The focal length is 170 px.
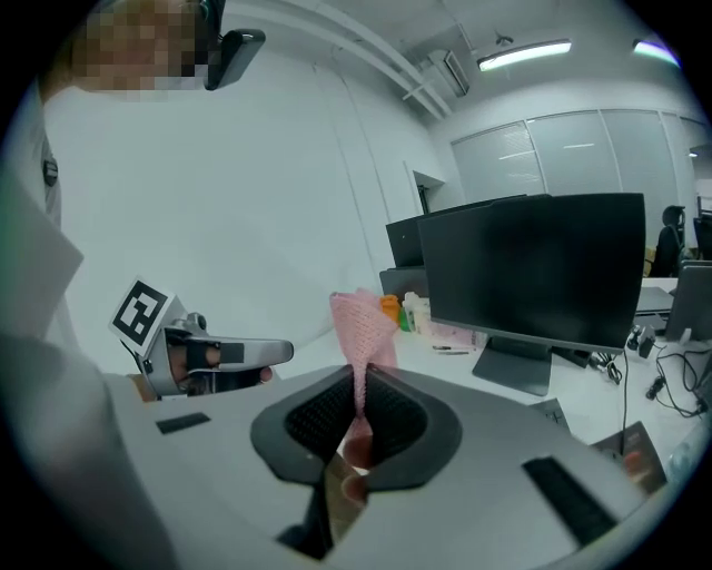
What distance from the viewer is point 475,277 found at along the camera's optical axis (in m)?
0.372

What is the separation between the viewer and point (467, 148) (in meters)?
1.866

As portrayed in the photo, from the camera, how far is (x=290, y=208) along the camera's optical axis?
772mm

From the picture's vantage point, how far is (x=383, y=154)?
1.257 metres

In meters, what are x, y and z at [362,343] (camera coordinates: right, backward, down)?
(0.002, -0.101, 0.036)

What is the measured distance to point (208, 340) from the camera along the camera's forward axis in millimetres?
123

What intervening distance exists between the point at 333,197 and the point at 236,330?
86.7 cm

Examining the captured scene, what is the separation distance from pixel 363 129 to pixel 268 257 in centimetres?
130.7

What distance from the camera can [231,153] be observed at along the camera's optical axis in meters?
0.552

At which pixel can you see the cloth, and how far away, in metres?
(362,324), 0.105 metres

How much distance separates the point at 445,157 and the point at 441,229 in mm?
2821

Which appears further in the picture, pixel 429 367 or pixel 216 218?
pixel 216 218

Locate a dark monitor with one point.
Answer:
(534, 273)

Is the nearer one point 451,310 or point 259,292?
point 451,310

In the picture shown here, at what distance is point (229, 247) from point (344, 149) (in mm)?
975

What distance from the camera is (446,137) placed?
198.4 centimetres

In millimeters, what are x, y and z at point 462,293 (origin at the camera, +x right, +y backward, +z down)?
(279, -412, 22)

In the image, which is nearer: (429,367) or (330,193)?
(429,367)

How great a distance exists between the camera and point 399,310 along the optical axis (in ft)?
2.376
